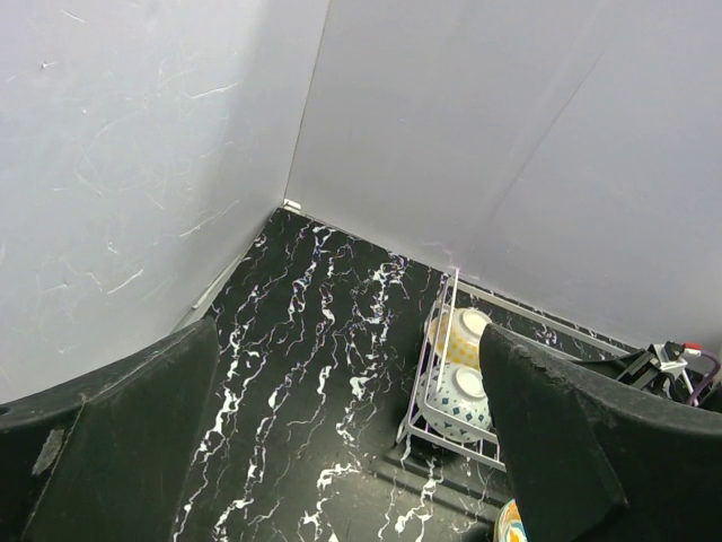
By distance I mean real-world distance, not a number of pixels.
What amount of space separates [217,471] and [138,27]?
0.46 meters

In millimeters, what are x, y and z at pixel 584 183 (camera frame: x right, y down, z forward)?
(410, -160, 774)

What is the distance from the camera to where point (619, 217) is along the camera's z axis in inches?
31.17

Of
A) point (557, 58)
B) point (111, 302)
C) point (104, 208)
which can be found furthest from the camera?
point (557, 58)

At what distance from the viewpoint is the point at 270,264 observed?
0.79m

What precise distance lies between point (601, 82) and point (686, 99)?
127 mm

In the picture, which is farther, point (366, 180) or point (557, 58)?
point (366, 180)

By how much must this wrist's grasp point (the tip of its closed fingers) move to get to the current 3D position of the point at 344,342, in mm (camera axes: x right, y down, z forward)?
(-11, 91, 563)

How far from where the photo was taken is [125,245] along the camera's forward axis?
18.38 inches

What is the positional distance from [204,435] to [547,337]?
26.13 inches

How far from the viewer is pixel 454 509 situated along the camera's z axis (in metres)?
0.57

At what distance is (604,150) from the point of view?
0.74m

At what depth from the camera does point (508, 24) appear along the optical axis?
0.67m

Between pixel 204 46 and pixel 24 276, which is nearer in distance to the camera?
pixel 24 276

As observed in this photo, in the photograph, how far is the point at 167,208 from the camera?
0.51 m

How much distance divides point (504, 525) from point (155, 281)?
1.701 ft

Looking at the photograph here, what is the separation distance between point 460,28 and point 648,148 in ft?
1.20

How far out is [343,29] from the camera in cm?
72.5

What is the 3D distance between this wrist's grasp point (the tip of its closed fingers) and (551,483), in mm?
75

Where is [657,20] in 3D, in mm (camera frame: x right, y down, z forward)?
(436, -363, 625)

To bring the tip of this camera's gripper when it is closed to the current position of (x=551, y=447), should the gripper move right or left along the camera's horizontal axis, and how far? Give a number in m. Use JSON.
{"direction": "right", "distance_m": 0.045}

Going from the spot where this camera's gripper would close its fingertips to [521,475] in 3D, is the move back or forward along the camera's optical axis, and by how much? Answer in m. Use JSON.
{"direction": "back", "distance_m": 0.038}

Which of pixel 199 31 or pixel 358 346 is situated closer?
pixel 199 31

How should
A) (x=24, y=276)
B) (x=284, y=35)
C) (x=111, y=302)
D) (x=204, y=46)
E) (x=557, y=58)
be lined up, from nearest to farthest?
(x=24, y=276) → (x=204, y=46) → (x=111, y=302) → (x=284, y=35) → (x=557, y=58)

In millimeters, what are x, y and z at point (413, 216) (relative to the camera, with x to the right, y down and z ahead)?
(122, -116, 888)

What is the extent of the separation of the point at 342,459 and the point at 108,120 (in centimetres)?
46.4

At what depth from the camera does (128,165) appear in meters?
0.41
